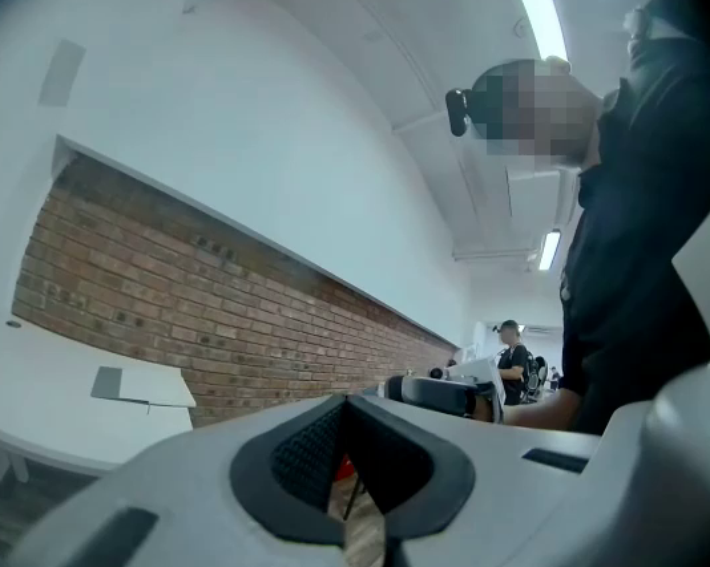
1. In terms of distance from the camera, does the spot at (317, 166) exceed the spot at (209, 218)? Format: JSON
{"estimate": true}
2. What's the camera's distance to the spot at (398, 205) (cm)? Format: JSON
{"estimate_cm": 181}
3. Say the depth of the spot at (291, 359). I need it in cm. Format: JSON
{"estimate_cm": 109}
